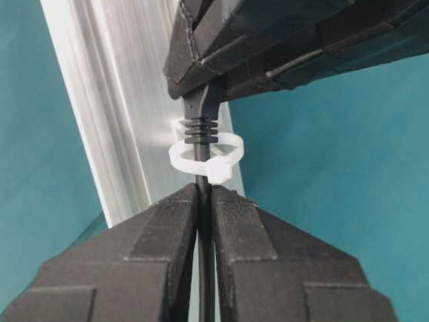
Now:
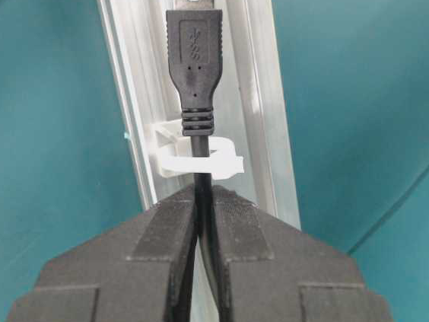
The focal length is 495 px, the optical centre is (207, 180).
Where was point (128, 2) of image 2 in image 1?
out of view
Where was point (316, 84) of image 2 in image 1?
out of view
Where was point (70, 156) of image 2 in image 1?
out of view
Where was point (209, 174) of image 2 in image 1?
moved
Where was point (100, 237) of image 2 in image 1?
on the gripper
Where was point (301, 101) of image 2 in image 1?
out of view
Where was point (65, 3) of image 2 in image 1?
out of view
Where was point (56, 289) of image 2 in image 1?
on the gripper
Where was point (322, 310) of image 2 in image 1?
on the gripper
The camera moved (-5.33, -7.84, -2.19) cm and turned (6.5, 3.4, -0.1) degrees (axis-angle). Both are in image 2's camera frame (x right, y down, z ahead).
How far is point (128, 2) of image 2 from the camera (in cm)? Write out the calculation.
Same point in image 1: out of view, so can't triangulate
Depth by eye ≈ 16.7 cm
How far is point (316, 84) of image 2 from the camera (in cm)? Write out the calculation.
Same point in image 1: out of view, so can't triangulate
Depth by eye ≈ 23.0 cm
